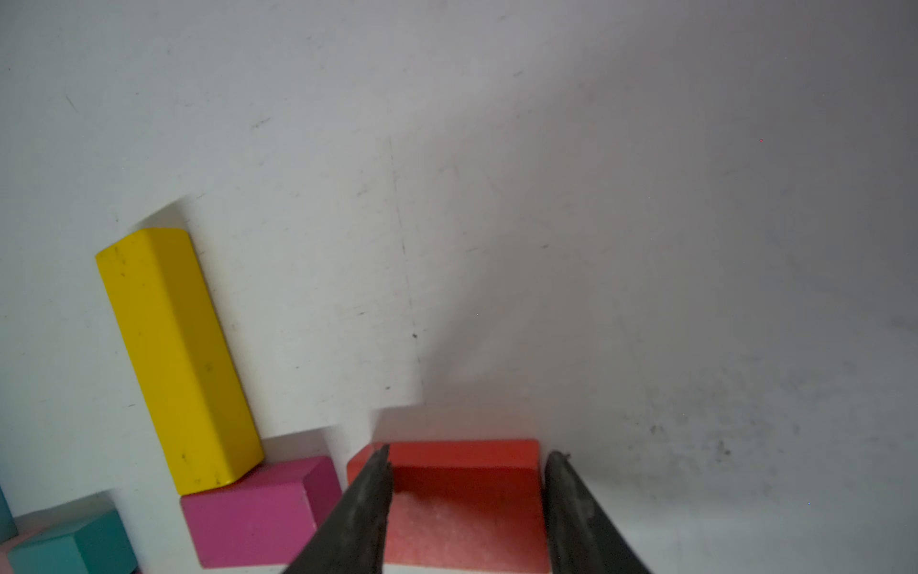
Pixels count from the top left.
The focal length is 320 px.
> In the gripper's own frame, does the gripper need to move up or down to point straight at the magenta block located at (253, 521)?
down
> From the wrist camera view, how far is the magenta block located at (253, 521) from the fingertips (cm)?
8.6 cm
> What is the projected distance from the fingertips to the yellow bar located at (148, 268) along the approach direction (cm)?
4.1 cm
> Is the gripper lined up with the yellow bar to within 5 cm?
nope
